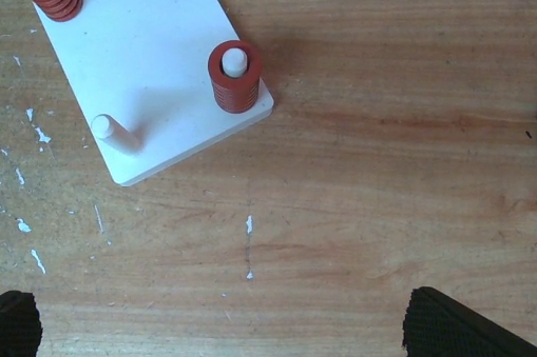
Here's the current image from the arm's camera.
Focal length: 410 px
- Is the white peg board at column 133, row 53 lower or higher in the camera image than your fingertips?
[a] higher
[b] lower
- a
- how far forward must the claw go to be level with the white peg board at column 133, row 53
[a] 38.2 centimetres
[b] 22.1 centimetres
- b
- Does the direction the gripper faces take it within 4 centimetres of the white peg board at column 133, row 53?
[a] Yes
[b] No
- b
